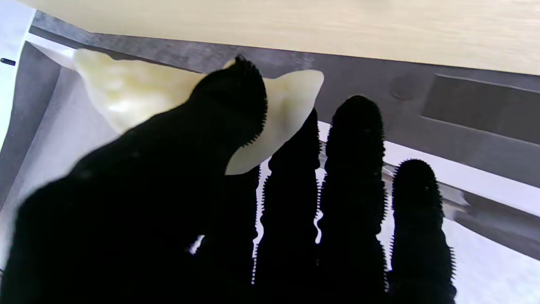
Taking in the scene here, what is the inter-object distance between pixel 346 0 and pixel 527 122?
8.47 inches

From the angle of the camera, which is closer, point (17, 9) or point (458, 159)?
point (458, 159)

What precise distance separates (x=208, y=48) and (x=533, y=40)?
0.427m

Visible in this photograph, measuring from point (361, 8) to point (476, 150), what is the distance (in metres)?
0.186

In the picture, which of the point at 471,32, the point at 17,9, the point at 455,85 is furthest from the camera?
the point at 17,9

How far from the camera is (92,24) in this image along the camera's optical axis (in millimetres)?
603

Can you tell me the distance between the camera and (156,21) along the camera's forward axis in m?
0.438

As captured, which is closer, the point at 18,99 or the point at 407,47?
the point at 407,47

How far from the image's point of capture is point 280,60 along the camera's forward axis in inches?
15.47

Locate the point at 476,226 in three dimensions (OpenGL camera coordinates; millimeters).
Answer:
(202, -73, -259)

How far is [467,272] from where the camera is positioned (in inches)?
10.01

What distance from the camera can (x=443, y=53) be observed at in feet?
0.872

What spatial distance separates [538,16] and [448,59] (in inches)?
3.71

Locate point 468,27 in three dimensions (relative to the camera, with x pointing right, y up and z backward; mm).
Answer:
(161, 102, -213)

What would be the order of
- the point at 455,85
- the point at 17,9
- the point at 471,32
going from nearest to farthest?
the point at 471,32
the point at 455,85
the point at 17,9

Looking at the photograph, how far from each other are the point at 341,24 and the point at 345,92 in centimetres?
9.2

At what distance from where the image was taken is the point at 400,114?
1.010 ft

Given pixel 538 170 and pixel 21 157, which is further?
pixel 21 157

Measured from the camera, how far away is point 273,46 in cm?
38.9

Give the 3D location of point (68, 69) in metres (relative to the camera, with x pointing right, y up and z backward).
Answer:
(-0.651, 0.266, -0.815)

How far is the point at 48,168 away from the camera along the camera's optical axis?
0.749 meters

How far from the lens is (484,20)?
0.656 ft

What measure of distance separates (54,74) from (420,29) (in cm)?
105.0
